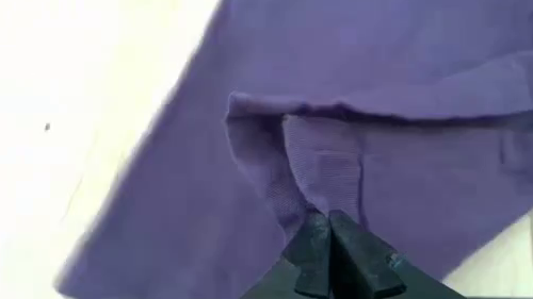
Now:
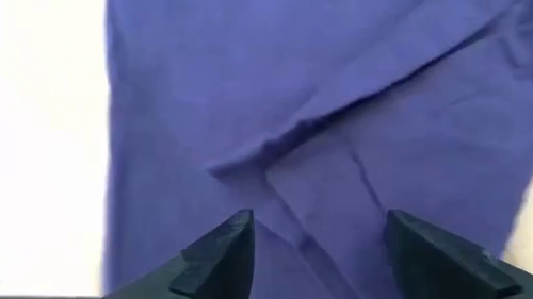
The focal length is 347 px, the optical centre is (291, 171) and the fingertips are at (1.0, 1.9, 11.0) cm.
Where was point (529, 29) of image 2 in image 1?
[525, 137]
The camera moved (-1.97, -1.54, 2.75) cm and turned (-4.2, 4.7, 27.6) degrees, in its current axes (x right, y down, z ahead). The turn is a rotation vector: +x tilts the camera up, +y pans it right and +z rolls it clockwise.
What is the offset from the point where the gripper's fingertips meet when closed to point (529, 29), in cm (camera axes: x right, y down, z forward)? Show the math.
Same point in image 1: (525, 137)
Lens distortion: small
With the camera's turn undone = (525, 137) rotated by (4.2, -4.7, -27.6) degrees = (445, 18)
Disparity in x = 445 - 529 = -84 px
Pixels from centre = 445 - 291 = 154 px
Depth = (focal length * move right - pixels from centre * move ahead) / disparity = (347 * (-1.97) - 154 * 2.75) / (-84) = (-683.59 - 423.5) / (-84) = -1107.09 / (-84) = 13.2 cm
Right of the camera ≈ 9.2 cm
Down from the camera ≈ -5.5 cm
From the fingertips = (right, down, depth) - fingertips = (9.2, -5.5, 13.2) - (1.0, 1.9, 11.0) = (8.2, -7.4, 2.2) cm
Would closing now pinch that exact spot? no
